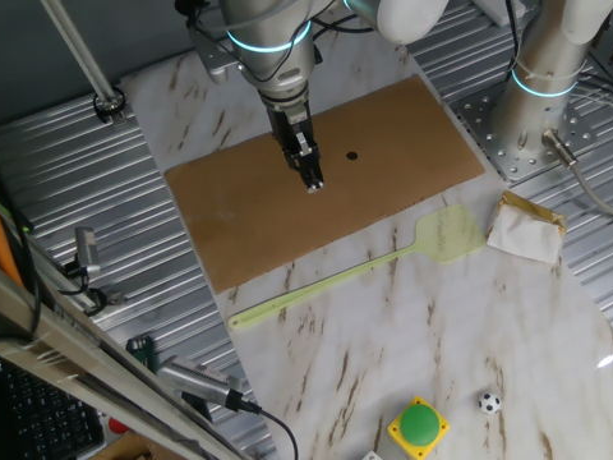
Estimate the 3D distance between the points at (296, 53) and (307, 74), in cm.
4.7
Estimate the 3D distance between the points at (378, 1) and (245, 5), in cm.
14.2
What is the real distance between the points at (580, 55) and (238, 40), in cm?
60.8
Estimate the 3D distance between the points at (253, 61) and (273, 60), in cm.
2.7
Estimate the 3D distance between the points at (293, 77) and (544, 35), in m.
0.468
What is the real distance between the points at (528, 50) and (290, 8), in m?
0.518
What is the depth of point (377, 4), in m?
0.623
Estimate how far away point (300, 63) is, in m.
0.727
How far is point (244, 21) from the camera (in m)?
0.648
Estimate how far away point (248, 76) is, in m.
0.737
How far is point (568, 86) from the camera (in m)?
1.085
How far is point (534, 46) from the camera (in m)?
1.010
